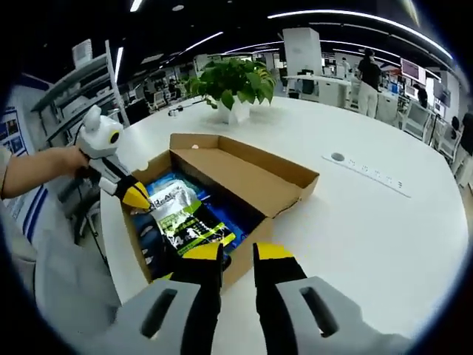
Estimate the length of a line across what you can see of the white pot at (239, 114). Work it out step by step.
Physical span ≈ 13.4 cm
Edge pixels: (220, 115), (249, 105)
Span in pixels = √((249 − 220)² + (115 − 105)²) = 31 px
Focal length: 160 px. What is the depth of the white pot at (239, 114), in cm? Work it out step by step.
Depth = focal length × physical span ÷ span in pixels = 160 × 13.4 ÷ 31 = 69.2 cm
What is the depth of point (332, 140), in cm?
43.6
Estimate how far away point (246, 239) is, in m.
0.146
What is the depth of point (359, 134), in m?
0.448
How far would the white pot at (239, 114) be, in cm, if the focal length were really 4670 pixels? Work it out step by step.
Depth = focal length × physical span ÷ span in pixels = 4670 × 13.4 ÷ 31 = 2018.6 cm
